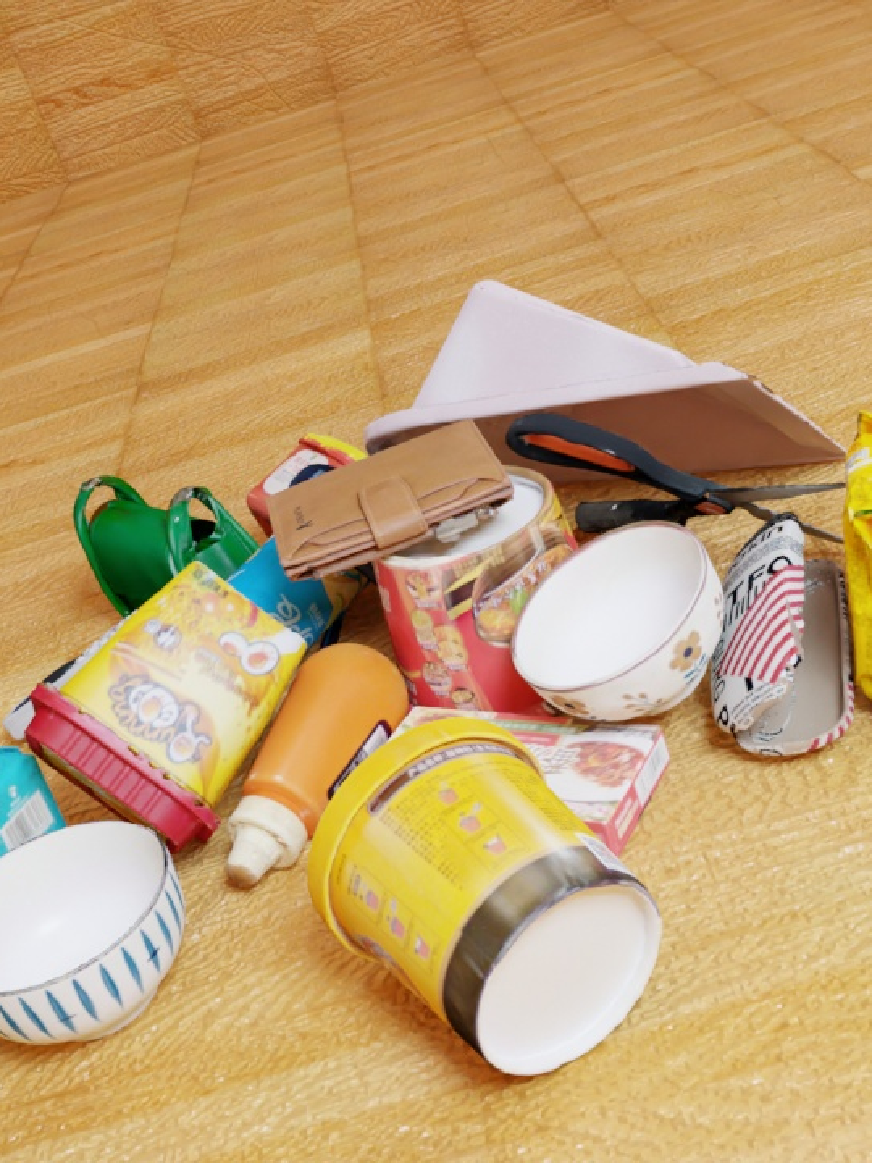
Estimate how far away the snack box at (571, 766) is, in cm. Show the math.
Endpoints: (412, 709), (634, 831)
Real size ≈ 13.0 cm
Size in the image = √((634 − 412)² + (831 − 709)²) = 253 px
Focal length ≈ 1480 px
Depth = focal length × real size / size in the image = 1480 × 13.0 / 253 = 76.0 cm
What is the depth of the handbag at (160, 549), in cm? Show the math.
Endpoints: (96, 582), (243, 526)
Real size ≈ 10.6 cm
Size in the image = √((243 − 96)² + (582 − 526)²) = 157 px
Depth = focal length × real size / size in the image = 1480 × 10.6 / 157 = 99.9 cm
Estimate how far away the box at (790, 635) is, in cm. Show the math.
Endpoints: (782, 514), (797, 755)
Real size ≈ 12.7 cm
Size in the image = √((797 − 782)² + (755 − 514)²) = 241 px
Depth = focal length × real size / size in the image = 1480 × 12.7 / 241 = 78.0 cm
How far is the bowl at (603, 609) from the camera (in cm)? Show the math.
Endpoints: (515, 628), (721, 627)
Real size ≈ 10.6 cm
Size in the image = √((721 − 515)² + (628 − 627)²) = 206 px
Depth = focal length × real size / size in the image = 1480 × 10.6 / 206 = 76.2 cm
